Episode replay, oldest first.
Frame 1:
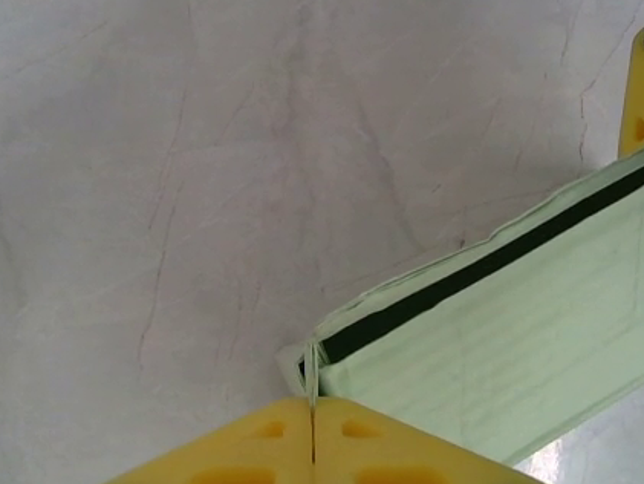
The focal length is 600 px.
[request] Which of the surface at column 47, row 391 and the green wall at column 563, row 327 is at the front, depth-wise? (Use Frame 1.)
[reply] green wall at column 563, row 327
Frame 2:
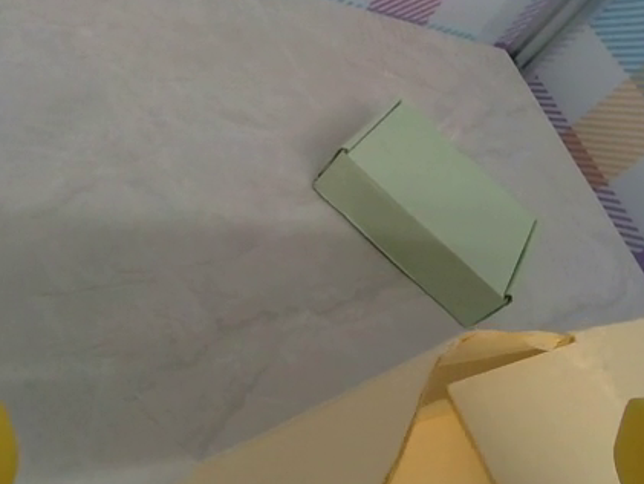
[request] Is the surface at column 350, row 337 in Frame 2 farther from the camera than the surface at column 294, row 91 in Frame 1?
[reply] yep
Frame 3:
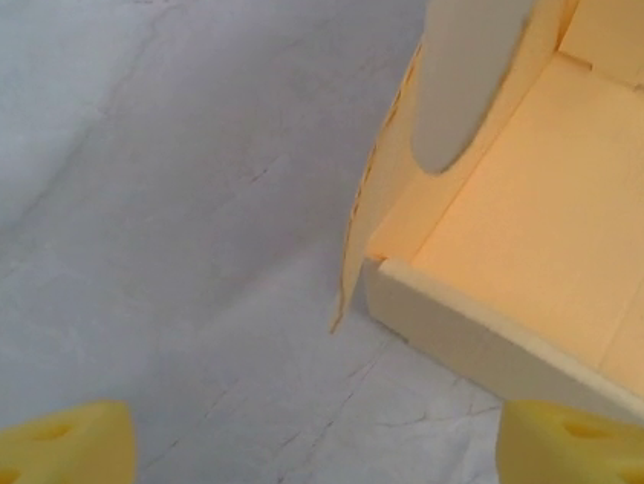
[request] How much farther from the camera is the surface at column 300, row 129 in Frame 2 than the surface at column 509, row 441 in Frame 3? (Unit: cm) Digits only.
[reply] 36.3
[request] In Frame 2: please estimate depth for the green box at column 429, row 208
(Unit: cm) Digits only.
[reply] 41.0
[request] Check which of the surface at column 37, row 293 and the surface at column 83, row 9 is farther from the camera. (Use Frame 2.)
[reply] surface at column 83, row 9
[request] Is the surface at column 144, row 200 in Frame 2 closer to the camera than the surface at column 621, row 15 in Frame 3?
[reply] nope
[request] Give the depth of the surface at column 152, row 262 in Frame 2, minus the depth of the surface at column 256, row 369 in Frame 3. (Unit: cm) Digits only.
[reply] 12.4
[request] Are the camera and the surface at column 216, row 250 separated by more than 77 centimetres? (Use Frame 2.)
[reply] nope
